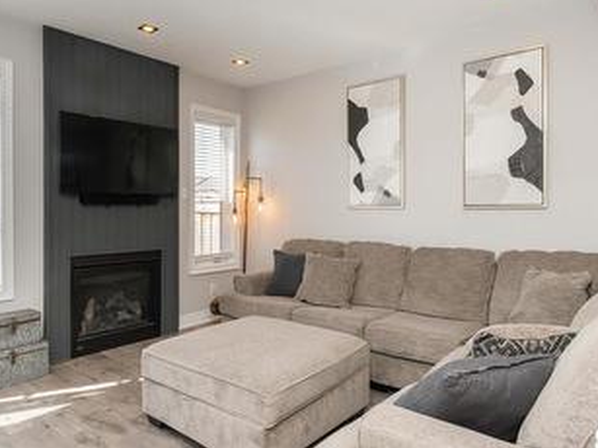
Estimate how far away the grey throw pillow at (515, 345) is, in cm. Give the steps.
Edges: (471, 344), (568, 343)
Physical span ≈ 35.5 cm
Span in the image = √((568 − 471)² + (344 − 343)²) = 97 px
Focal length ≈ 450 px
Depth = focal length × physical span ÷ span in the image = 450 × 35.5 ÷ 97 = 164.7 cm
